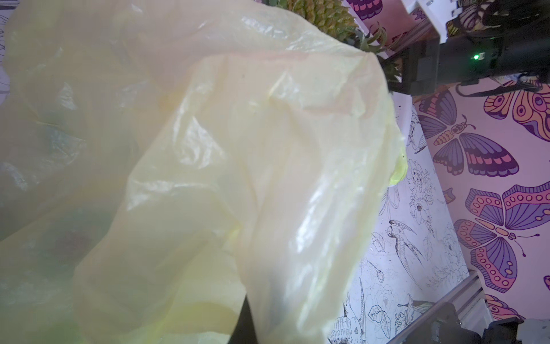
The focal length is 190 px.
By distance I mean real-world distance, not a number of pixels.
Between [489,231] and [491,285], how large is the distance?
5.66 inches

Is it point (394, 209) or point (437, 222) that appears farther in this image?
point (437, 222)

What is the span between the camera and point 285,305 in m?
0.075

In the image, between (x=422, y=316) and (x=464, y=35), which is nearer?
(x=464, y=35)

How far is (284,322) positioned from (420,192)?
65.0 centimetres

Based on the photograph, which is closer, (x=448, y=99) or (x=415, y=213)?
(x=415, y=213)

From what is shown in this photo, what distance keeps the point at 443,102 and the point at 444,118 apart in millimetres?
51

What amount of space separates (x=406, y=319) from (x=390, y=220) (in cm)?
18.1

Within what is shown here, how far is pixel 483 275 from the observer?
564 mm

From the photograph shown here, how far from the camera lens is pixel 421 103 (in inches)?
27.00

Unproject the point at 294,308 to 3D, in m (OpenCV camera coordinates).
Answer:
(0.011, 0.051, 0.076)

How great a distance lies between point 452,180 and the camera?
2.019 feet

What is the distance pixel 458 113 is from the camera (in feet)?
1.979

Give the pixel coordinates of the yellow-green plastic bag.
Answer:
(237, 148)

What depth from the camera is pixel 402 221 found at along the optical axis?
1.533 ft

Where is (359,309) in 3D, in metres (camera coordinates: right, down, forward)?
(0.166, 0.233, 0.340)

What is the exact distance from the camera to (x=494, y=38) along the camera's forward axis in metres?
0.241

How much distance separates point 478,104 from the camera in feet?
1.850
